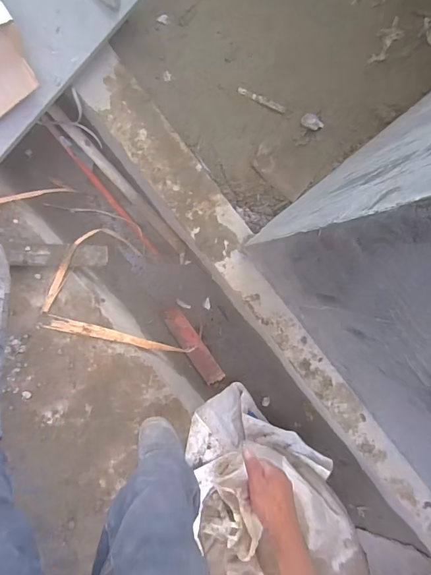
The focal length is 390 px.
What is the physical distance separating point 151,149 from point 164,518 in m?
0.821

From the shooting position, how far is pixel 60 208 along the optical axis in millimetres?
1183

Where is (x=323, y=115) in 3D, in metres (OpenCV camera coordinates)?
(0.305, -0.483, 1.090)

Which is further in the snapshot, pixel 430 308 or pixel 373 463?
pixel 373 463

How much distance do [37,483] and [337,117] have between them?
50.63 inches

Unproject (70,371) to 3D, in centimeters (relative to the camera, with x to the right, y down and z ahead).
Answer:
(-38.2, 22.1, 102.0)

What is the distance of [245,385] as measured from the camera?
1286 mm

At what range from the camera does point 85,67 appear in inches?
37.21

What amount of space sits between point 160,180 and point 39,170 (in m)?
0.395

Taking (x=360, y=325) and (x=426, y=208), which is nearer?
(x=426, y=208)

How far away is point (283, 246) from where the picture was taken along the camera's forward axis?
2.546ft

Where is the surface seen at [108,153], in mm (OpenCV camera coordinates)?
(-312, -391, 1131)

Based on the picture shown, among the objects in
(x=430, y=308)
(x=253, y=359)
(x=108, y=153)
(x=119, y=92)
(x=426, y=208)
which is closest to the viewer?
(x=426, y=208)

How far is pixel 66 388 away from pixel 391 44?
1.323 metres

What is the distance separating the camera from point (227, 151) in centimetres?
105.7

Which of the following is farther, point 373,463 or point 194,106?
point 373,463

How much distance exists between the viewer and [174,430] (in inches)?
40.37

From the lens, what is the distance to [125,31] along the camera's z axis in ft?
3.310

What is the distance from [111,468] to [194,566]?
0.608m

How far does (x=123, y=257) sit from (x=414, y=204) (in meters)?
0.990

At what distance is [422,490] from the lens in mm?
1173

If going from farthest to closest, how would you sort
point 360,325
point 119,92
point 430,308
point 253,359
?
point 253,359, point 119,92, point 360,325, point 430,308

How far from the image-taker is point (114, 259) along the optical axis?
3.981 ft
